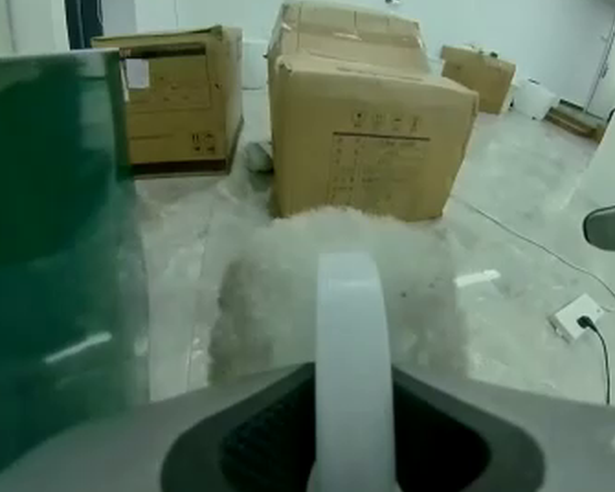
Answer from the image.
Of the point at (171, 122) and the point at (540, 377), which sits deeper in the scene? Between the point at (171, 122) and the point at (540, 377), the object deeper in the scene is the point at (171, 122).
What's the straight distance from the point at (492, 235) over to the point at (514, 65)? The point at (514, 65) lies at a distance from the point at (492, 235) of about 2987 millimetres.
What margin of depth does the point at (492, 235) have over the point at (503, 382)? The distance from the camera to the point at (492, 235) minus the distance to the point at (503, 382) comes out to 391 millimetres.
